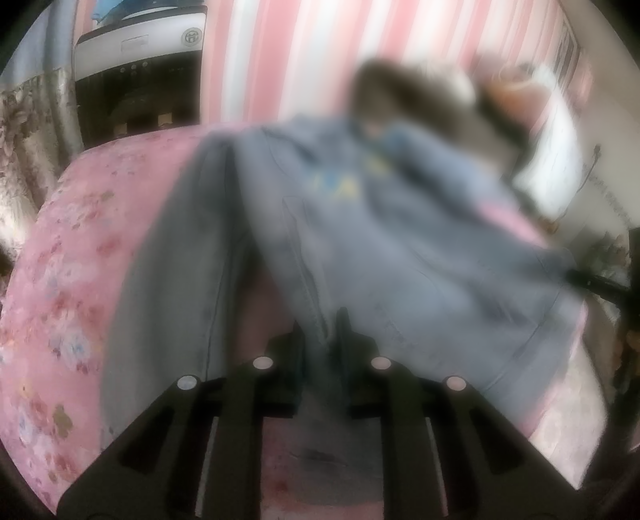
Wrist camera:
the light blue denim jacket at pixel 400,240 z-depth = 26.2 cm
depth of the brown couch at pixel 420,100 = 63.7 cm
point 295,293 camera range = 12.4 cm
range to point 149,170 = 30.0 cm
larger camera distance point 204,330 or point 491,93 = Point 491,93
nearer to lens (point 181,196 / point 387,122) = Point 181,196
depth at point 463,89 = 69.2 cm
